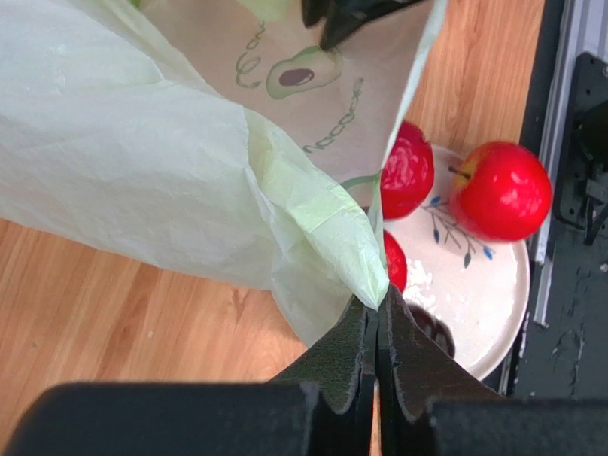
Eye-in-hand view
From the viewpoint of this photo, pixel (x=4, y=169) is 16 cm away.
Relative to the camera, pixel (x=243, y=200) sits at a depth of 14 cm.
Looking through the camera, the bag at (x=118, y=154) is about 15 cm away.
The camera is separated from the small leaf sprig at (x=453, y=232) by 40 cm.
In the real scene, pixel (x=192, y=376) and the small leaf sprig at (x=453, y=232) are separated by 23 cm, point to point.
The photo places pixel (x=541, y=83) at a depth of 48 cm.
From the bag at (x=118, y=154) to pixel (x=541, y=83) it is 46 cm.
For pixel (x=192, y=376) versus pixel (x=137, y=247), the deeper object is pixel (x=192, y=376).
